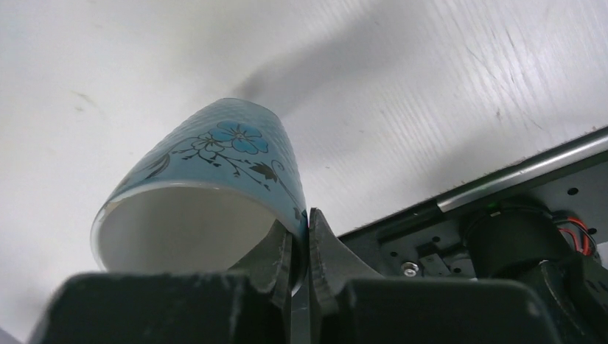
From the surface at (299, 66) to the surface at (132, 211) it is 0.152 metres.
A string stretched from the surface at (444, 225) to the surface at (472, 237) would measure 0.022 metres.
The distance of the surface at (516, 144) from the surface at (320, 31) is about 0.159 metres.
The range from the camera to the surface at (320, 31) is 0.218 metres.
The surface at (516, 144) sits 0.222 metres from the camera.
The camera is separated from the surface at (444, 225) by 0.261 metres.
